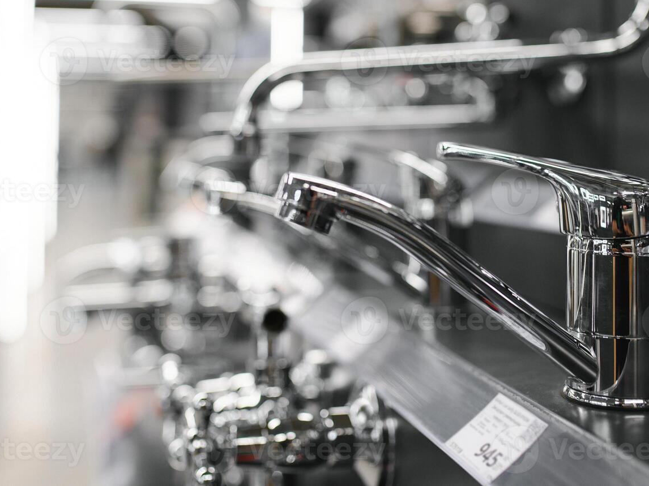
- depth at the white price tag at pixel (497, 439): 20.8 inches
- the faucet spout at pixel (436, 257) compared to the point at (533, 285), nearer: The faucet spout at pixel (436, 257)
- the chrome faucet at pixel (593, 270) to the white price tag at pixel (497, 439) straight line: 3.3 inches
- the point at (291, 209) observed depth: 20.6 inches
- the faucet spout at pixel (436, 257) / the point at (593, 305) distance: 2.7 inches
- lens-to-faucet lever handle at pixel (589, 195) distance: 19.9 inches
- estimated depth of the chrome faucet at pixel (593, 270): 20.3 inches
